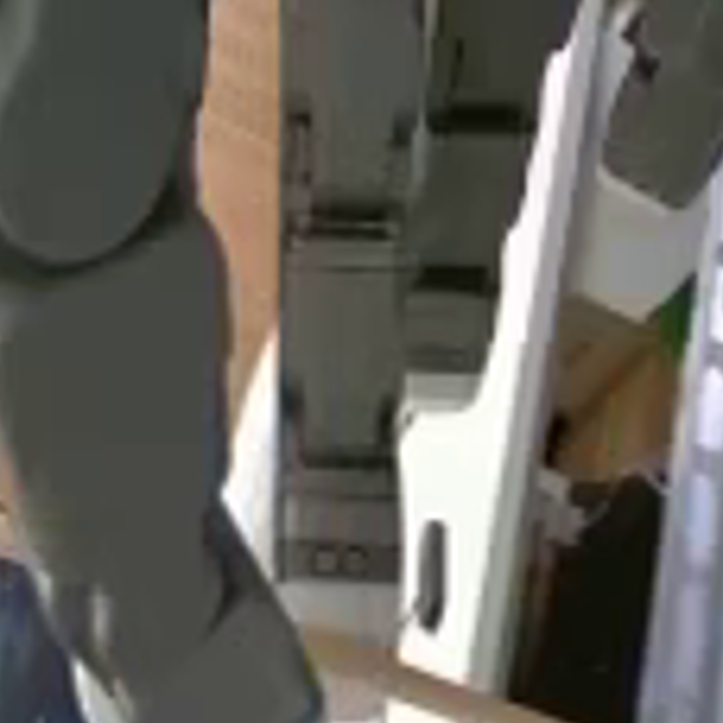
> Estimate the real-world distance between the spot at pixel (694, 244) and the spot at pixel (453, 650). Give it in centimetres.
Roughly 31.7 cm.
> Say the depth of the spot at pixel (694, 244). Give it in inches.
Its depth is about 27.2 in.
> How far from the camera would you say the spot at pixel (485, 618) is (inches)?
I'd estimate 21.3 in.
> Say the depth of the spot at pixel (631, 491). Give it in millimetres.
Roughly 914 mm from the viewpoint.
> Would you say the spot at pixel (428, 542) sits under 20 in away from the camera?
No.
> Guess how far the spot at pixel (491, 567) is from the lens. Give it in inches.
21.6 in or so.
